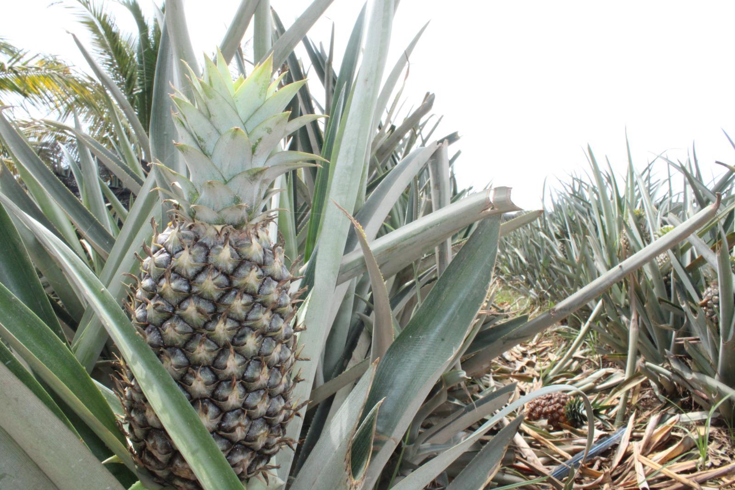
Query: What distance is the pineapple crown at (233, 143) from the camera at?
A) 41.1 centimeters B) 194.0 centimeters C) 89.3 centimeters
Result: A
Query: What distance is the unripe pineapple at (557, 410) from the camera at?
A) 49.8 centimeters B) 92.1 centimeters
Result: B
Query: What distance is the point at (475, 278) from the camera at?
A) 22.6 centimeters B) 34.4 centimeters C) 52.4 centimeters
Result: C
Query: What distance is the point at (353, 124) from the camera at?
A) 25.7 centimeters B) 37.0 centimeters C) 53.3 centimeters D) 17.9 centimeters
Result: C
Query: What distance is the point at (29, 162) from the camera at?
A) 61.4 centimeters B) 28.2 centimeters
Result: A
